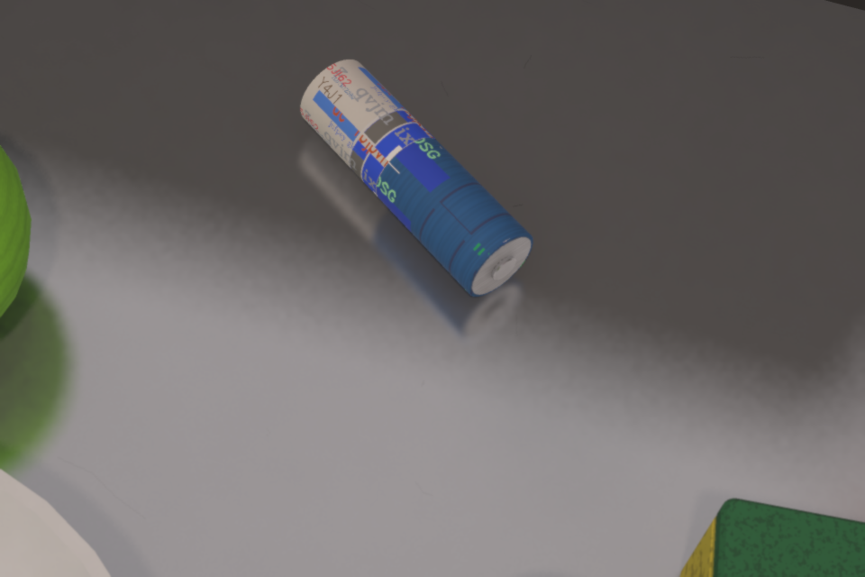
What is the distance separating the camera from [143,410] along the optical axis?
30.7 cm

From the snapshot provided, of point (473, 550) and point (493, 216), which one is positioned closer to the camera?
point (473, 550)

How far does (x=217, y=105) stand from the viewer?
359 mm

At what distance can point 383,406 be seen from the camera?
1.026ft

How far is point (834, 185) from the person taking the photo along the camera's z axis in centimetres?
36.0

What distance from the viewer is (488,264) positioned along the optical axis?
1.044 ft

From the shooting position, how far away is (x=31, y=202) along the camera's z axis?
13.28 inches

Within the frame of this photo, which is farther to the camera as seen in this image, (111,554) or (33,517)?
(111,554)

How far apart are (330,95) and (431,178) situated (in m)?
0.037

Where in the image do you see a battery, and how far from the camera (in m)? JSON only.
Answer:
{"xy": [416, 178], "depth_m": 0.326}

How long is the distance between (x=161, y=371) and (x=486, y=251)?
0.082m

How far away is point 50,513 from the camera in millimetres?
254

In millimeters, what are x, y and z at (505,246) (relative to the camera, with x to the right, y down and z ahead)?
(17, -10, 317)

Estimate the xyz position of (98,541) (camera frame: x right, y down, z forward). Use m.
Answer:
(-0.073, 0.055, 0.289)

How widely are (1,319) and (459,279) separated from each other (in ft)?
0.364

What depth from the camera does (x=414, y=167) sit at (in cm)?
32.7

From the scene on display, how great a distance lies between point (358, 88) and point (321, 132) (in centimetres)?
1.6
